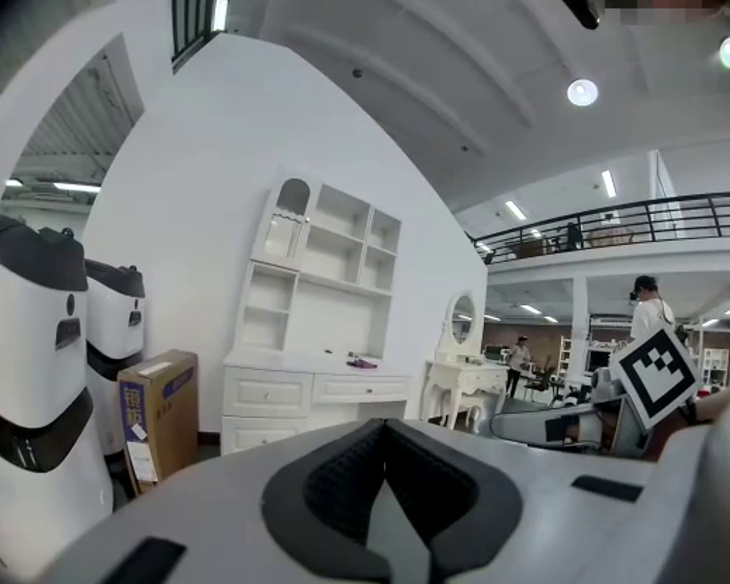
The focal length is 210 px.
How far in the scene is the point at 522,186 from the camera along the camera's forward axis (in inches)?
147.00

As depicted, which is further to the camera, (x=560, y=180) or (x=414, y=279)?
(x=560, y=180)

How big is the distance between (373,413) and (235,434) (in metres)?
1.000

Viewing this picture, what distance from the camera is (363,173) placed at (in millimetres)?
1842

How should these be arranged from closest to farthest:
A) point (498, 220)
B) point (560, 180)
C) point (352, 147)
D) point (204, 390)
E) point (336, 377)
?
point (336, 377) < point (204, 390) < point (352, 147) < point (560, 180) < point (498, 220)

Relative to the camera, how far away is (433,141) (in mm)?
4390

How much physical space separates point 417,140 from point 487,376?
521.1 centimetres

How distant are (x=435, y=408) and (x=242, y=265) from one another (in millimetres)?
2217

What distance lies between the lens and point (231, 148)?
1.318 metres

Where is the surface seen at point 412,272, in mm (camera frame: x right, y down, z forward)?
(454, -194, 2004)

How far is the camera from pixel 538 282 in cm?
373.3

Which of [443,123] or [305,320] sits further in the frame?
[443,123]

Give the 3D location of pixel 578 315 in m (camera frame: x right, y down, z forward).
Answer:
(3.687, 0.307, 2.663)

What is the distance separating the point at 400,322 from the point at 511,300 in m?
5.211

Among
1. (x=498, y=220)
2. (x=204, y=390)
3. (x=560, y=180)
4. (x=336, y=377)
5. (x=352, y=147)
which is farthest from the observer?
(x=498, y=220)

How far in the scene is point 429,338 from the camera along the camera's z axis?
2061 mm

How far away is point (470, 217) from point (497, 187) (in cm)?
116.1

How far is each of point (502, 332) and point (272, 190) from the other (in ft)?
24.394

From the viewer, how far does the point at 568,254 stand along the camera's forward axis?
3025mm

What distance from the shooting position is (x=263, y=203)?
1413 millimetres

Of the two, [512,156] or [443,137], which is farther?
[443,137]

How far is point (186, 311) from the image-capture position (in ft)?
3.675

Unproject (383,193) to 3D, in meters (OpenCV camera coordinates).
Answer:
(0.161, -0.926, 1.924)
